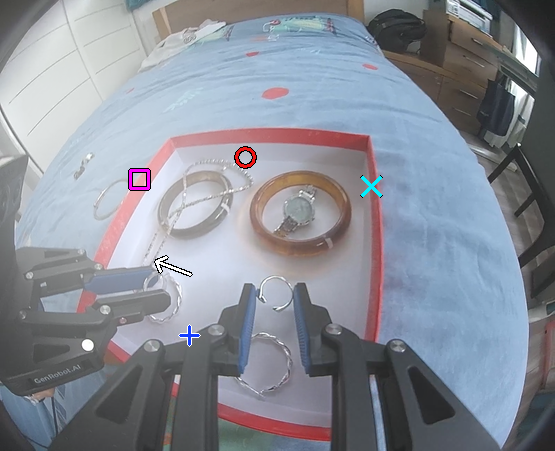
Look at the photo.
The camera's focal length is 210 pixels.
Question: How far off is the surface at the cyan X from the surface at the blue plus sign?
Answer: Straight line: 6.5 inches.

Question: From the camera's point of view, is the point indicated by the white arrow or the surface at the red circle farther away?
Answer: Probably the surface at the red circle.

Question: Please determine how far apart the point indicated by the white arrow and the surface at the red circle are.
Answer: Straight line: 5.1 inches.

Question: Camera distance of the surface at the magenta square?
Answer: Somewhere near 6.8 inches.

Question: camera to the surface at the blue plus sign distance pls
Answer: Somewhere near 5.1 inches.

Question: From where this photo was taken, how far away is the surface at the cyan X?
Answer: 5.4 inches from the camera.

